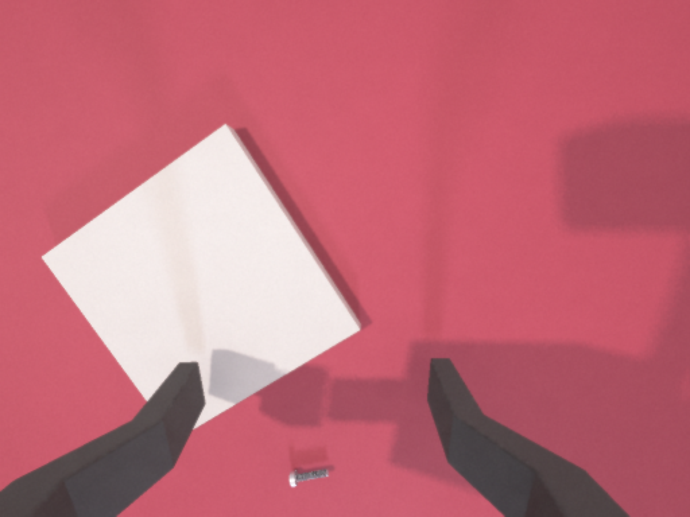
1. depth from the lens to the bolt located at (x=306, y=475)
About 14.3 centimetres
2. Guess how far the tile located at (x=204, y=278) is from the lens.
About 13.0 centimetres
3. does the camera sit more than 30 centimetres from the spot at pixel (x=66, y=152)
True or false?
False
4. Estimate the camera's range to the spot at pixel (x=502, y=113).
About 12.3 centimetres
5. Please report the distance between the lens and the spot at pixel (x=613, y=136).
About 12.2 centimetres
